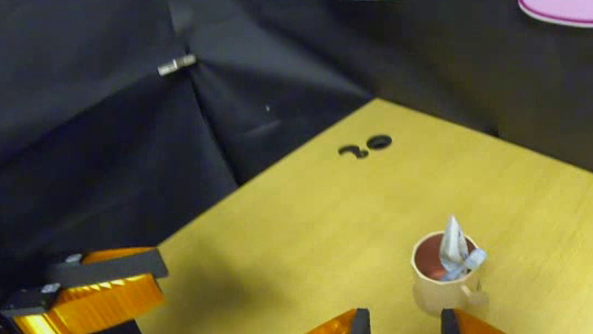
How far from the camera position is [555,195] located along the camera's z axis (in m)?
0.437

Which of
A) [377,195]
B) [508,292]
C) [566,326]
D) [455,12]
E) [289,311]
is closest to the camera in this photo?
[566,326]

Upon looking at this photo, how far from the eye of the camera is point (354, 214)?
22.45 inches

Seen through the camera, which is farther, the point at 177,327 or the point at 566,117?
the point at 177,327

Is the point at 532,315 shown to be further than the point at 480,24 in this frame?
No

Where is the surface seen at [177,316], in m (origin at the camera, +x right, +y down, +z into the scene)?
(-0.217, 0.273, 0.517)

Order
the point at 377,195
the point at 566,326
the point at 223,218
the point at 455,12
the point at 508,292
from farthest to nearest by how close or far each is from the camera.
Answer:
1. the point at 223,218
2. the point at 377,195
3. the point at 455,12
4. the point at 508,292
5. the point at 566,326

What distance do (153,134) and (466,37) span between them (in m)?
0.839

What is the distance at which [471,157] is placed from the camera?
0.575 m

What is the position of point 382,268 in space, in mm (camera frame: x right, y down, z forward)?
(115, 164, 468)

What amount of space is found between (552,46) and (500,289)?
363 millimetres

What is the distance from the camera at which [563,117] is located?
0.383 metres

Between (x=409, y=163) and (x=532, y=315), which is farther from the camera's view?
(x=409, y=163)

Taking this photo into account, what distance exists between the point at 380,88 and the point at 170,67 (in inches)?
22.11

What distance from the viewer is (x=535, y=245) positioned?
15.42 inches

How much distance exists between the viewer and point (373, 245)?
19.89 inches

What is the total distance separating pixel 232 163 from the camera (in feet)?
3.721

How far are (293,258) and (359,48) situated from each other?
457mm

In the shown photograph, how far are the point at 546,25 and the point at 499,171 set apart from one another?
1.000 feet

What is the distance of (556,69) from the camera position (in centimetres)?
34.0

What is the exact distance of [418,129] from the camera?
2.270 ft

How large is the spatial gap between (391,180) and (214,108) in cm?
61.5

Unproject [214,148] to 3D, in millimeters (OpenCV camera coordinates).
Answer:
(-257, -61, 1071)
